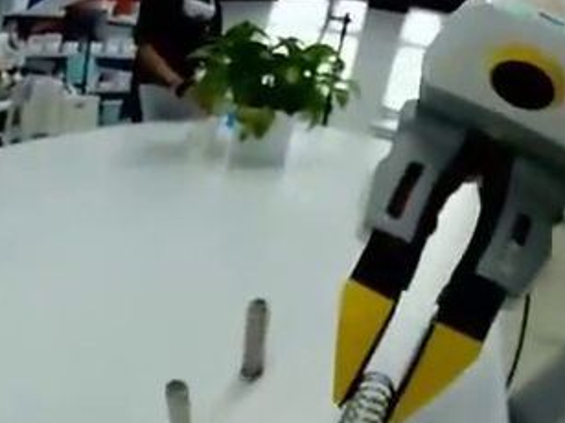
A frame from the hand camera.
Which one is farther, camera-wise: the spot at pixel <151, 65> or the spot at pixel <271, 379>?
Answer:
The spot at pixel <151, 65>
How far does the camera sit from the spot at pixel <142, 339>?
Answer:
10.8 inches
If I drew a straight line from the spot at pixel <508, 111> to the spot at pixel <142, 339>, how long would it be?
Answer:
10.9 inches
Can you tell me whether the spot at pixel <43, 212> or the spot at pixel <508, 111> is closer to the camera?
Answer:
The spot at pixel <508, 111>
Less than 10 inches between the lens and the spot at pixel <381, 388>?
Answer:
Yes
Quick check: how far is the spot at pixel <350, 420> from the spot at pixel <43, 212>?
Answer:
20.8 inches
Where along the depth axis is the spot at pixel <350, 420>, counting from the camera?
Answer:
5.2 inches
